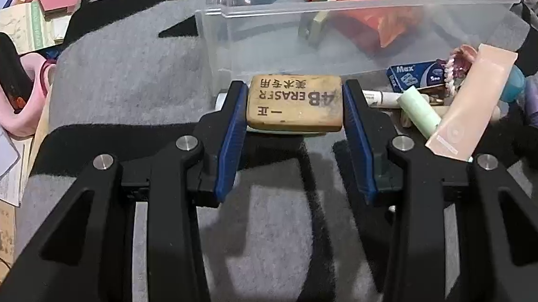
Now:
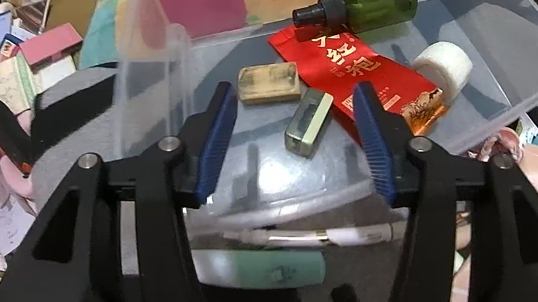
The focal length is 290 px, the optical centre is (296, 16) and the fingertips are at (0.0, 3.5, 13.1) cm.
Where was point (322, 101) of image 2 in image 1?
[325, 9]
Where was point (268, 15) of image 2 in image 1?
out of view
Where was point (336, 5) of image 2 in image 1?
out of view
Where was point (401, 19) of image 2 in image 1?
out of view
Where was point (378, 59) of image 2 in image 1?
out of view
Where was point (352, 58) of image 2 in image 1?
out of view
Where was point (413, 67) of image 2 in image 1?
out of view
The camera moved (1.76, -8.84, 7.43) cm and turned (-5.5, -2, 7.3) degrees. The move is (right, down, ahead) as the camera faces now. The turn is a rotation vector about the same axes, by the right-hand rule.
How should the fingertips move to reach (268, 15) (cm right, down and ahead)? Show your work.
In image 1: out of view, so can't triangulate
Depth ~ 22.9 cm
Right of the camera = (x - centre x) * depth / focal length = (268 - 296) * 22.9 / 290 = -2.2 cm
Down from the camera = (y - centre y) * depth / focal length = (15 - 16) * 22.9 / 290 = -0.1 cm
From the fingertips = (right, down, depth) - fingertips = (-2.2, -0.1, 22.9) - (0.0, 3.5, 13.1) = (-2.2, -3.6, 9.8) cm
Is that point where the fingertips would close? no
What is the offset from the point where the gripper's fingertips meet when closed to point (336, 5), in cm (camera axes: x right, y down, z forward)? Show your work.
In image 1: out of view, so can't triangulate
Depth ~ 20.7 cm
Right of the camera = (x - centre x) * depth / focal length = (336 - 296) * 20.7 / 290 = 2.9 cm
Down from the camera = (y - centre y) * depth / focal length = (5 - 16) * 20.7 / 290 = -0.8 cm
From the fingertips = (right, down, depth) - fingertips = (2.9, -0.8, 20.7) - (0.0, 3.5, 13.1) = (2.9, -4.3, 7.6) cm
Is that point where the fingertips would close? no
